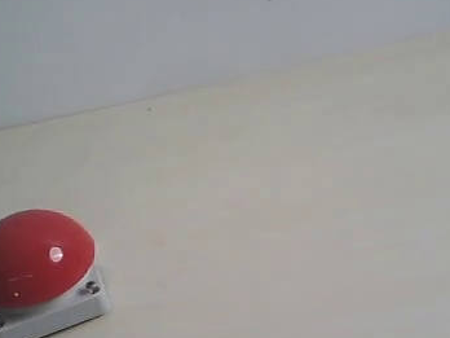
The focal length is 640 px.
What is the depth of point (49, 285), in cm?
44.9
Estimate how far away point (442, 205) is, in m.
0.508
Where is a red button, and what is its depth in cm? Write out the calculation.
Pixel: (35, 253)
Opposite edges: (33, 210), (33, 304)
Size in pixels = 304 - 210 = 94 px
Real size ≈ 7.0 cm
Distance = focal length * real size / size in pixels = 640 * 7.0 / 94 = 47.7 cm
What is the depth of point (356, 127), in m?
0.605
